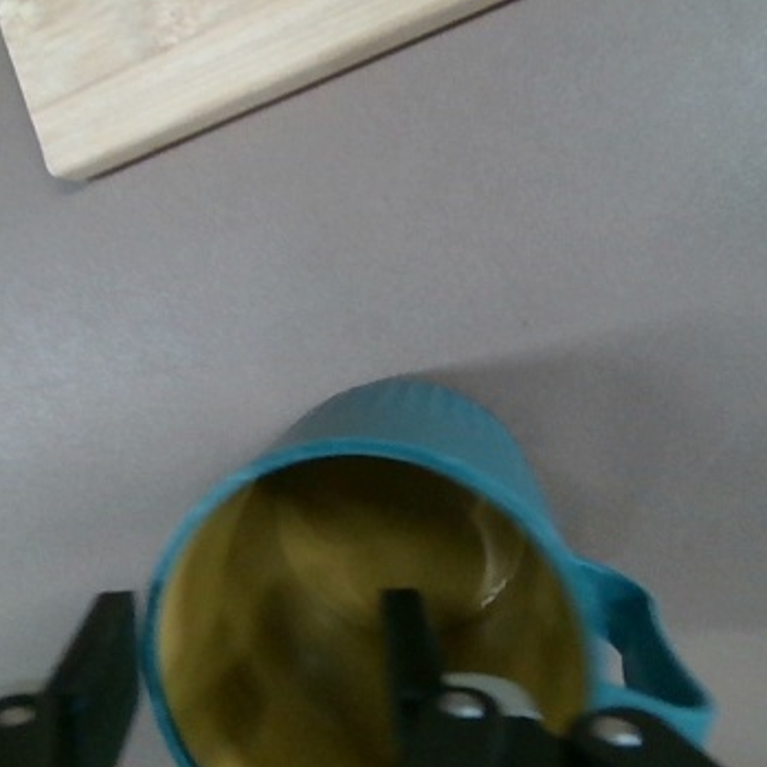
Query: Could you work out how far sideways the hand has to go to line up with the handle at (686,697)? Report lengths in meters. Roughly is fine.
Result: right by 0.08
